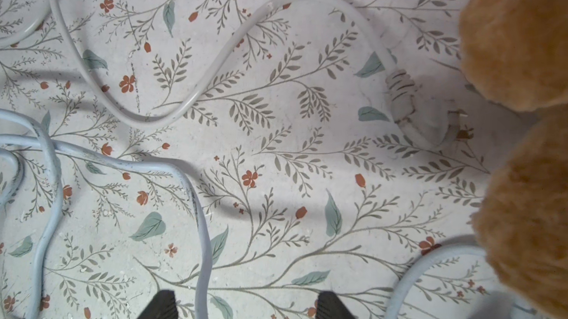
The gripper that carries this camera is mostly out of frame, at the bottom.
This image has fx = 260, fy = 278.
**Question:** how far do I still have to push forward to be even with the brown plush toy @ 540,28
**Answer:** It's 3.5 cm.

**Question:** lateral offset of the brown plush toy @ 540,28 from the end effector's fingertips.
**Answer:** 9.9 cm right or so.

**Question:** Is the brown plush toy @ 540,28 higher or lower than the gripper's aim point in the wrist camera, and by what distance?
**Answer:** It's 8.5 cm up.

